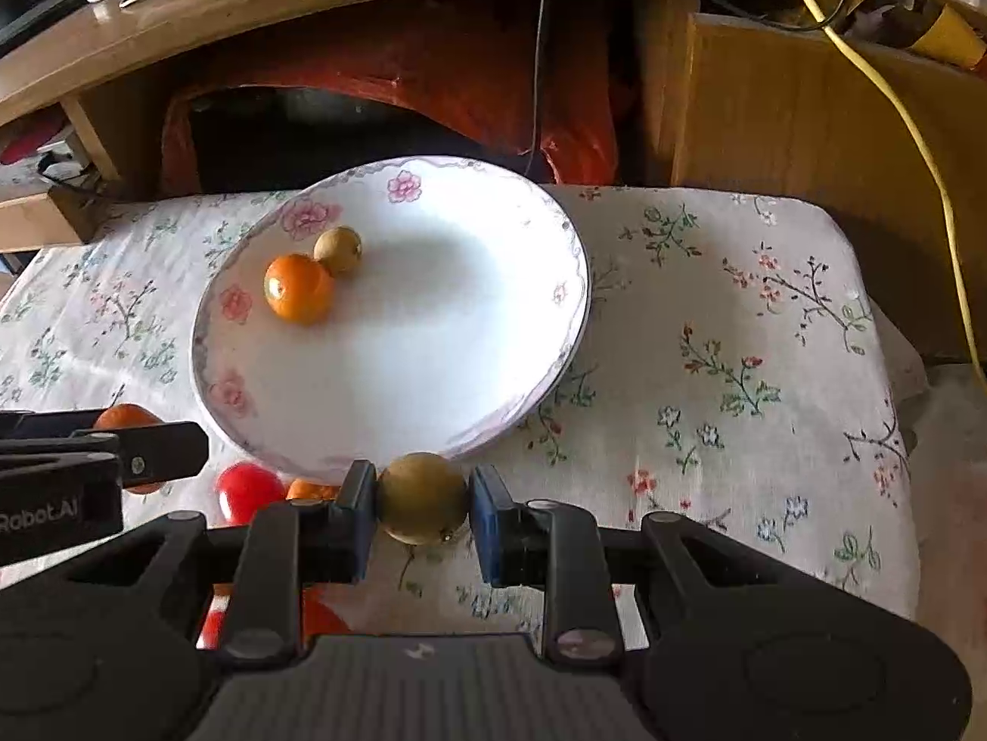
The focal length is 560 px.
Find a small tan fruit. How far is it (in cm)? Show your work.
Location: (338, 249)
Opposite edges: (322, 234), (357, 266)
Apparent span = sqrt((357 - 322)^2 + (266 - 234)^2) = 47 px
True span: about 2.5 cm
Depth = focal length * true span / apparent span = 560 * 2.5 / 47 = 29.8 cm
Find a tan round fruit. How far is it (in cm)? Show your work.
Location: (420, 497)
Opposite edges: (423, 453), (423, 545)
Apparent span = 545 - 453 = 92 px
True span: about 2.3 cm
Depth = focal length * true span / apparent span = 560 * 2.3 / 92 = 14.0 cm
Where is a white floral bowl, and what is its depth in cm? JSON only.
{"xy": [490, 394], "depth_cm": 22.9}
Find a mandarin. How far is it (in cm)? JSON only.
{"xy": [297, 287], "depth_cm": 26.5}
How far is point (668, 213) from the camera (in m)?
0.27
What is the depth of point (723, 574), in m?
0.07
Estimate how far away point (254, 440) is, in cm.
22.1
